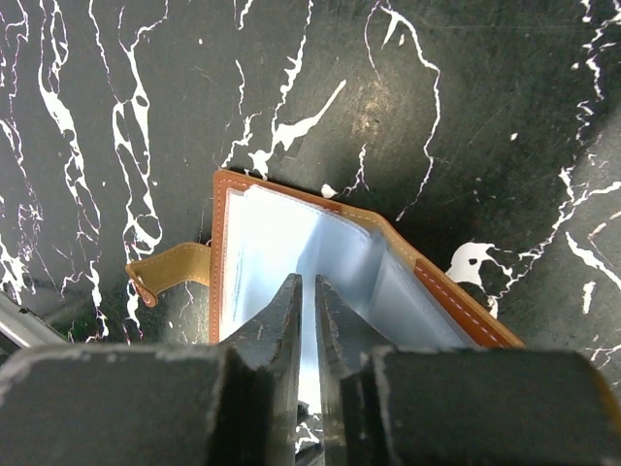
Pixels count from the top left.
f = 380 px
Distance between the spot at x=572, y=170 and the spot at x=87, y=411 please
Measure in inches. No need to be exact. 5 in or so.
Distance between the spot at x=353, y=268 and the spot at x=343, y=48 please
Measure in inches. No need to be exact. 3 in or so.
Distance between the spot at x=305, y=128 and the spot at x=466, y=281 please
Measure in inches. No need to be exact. 3 in or so.
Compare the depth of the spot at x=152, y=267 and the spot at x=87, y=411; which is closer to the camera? Pretty sure it's the spot at x=87, y=411.
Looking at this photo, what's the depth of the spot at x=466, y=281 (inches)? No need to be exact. Around 5 in.
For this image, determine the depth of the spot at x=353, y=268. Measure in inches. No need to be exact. The spot at x=353, y=268 sits about 6 in away.
